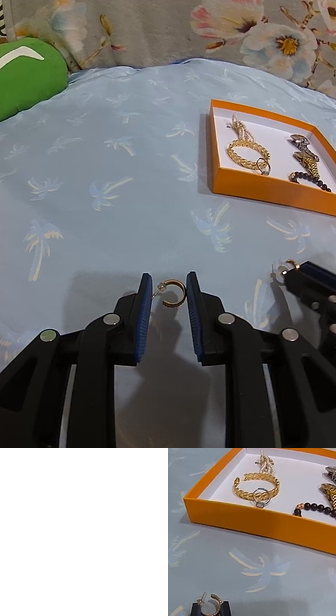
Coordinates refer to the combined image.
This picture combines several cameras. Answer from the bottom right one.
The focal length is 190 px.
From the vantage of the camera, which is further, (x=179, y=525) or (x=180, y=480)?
(x=180, y=480)

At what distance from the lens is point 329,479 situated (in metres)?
0.268

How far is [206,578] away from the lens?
147 mm

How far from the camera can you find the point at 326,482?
0.851 ft

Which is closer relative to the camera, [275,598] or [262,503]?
[275,598]

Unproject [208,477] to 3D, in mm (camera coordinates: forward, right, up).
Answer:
(217, -48, 66)

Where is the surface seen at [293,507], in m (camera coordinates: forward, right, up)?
(0.215, 0.048, 0.029)

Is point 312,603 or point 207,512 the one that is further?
point 207,512

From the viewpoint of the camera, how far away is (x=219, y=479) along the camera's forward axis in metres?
0.246

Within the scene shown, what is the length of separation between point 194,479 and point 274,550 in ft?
0.569

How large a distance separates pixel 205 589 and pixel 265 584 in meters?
0.047

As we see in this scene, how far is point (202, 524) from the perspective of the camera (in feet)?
0.636

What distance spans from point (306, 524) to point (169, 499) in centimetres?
17.4

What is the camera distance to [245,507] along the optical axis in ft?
0.533

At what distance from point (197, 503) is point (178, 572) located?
6.7cm

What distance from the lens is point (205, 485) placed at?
0.212 meters

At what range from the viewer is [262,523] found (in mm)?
168
